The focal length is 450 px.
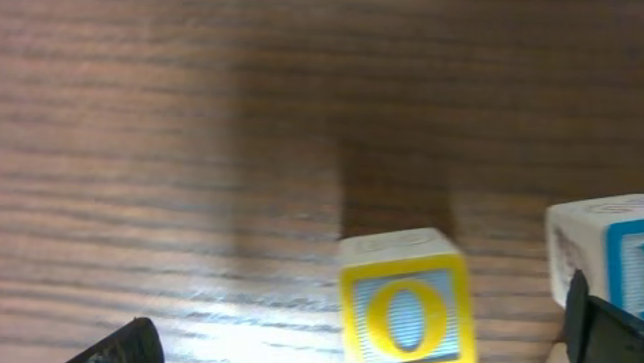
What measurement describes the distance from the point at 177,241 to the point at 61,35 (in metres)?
0.066

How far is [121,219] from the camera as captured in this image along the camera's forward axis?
133mm

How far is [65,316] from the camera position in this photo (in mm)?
136

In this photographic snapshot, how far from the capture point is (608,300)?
0.098 meters

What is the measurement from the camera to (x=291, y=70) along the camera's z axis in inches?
5.01

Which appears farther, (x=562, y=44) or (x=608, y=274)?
(x=562, y=44)

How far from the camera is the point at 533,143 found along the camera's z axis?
12.6 centimetres

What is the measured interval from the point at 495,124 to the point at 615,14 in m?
0.047

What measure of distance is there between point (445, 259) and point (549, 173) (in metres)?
0.052

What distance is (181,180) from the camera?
0.429 ft

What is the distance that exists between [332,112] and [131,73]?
0.189 ft

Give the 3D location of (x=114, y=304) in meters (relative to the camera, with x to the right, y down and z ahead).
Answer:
(-0.061, 0.036, 0.135)

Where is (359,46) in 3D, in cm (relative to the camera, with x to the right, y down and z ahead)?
(1.1, -3.8, 12.6)

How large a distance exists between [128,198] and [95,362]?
0.067m

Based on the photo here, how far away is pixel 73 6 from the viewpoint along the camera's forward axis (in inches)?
5.06

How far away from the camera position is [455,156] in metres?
0.127

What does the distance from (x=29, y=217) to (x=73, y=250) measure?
0.051 ft

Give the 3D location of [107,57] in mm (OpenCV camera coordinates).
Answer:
(-60, -35, 129)

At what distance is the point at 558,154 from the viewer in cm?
12.6

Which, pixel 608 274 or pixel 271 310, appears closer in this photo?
pixel 608 274
